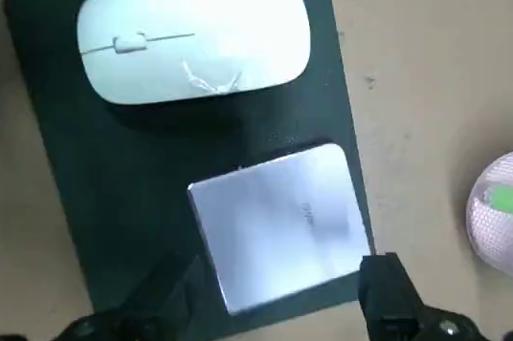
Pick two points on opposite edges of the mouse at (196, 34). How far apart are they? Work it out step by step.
Real size ≈ 11.0 cm
Edge pixels: (78, 49), (308, 20)
Size in the image = √((308 − 78)² + (49 − 20)²) = 232 px
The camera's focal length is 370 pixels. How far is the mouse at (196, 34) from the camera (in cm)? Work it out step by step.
Distance from the camera = focal length × real size ÷ size in the image = 370 × 11.0 ÷ 232 = 17.5 cm
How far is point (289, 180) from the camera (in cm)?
19.3
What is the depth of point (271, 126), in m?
0.207
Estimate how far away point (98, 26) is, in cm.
16.9
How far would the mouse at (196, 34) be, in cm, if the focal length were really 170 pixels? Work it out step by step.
Distance from the camera = focal length × real size ÷ size in the image = 170 × 11.0 ÷ 232 = 8.1 cm
